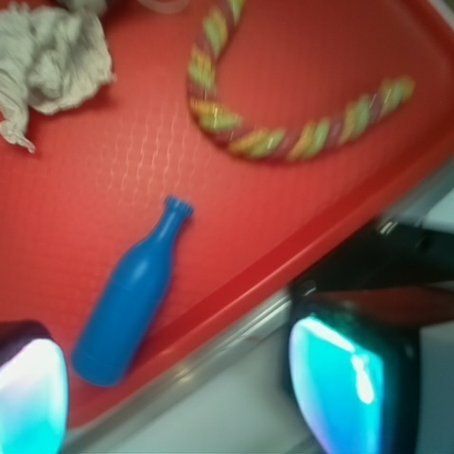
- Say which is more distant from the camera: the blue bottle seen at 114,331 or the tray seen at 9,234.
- I'd go with the tray.
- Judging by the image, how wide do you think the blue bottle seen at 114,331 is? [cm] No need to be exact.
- It's about 3cm across.
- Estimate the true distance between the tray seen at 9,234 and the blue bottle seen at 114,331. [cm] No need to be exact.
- About 10cm apart.
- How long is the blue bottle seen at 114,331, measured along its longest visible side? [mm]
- Estimated 107mm.
